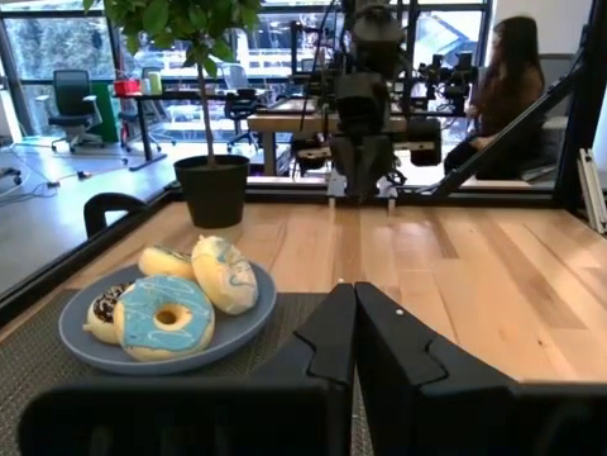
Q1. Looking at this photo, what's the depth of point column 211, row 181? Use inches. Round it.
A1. About 26 inches.

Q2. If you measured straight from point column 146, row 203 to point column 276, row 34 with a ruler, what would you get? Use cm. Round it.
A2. About 382 centimetres.

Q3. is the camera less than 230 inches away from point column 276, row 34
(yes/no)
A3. Yes.

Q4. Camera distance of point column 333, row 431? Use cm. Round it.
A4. About 4 centimetres.

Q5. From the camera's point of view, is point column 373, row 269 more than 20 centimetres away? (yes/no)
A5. Yes.

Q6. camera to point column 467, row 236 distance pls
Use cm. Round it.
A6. About 64 centimetres.

